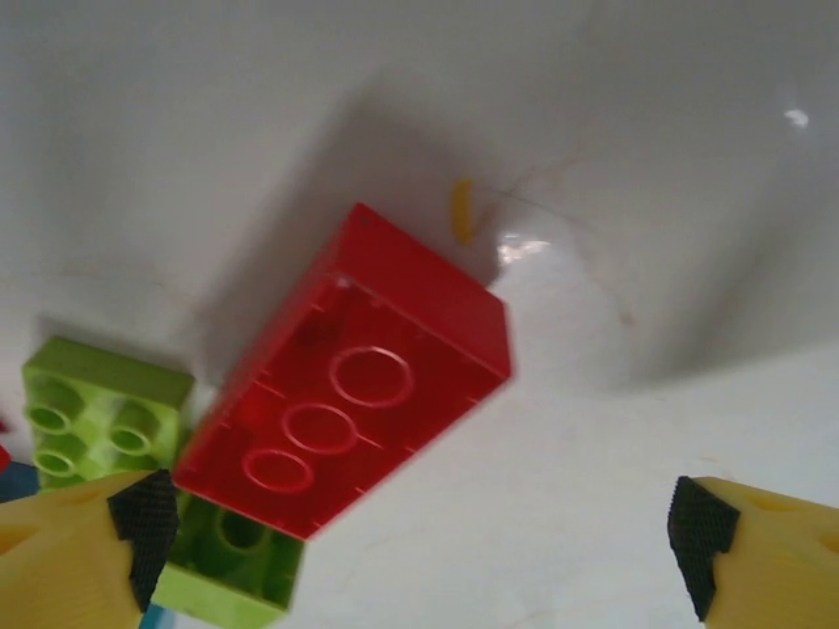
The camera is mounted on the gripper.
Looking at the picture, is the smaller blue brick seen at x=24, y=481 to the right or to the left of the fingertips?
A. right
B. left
B.
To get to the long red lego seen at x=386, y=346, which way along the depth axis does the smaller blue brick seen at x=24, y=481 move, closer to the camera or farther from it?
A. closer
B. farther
A.
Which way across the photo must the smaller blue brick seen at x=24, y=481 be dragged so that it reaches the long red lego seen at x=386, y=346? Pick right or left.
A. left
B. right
B.
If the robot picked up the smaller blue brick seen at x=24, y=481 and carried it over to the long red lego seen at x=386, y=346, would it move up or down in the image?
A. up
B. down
A.
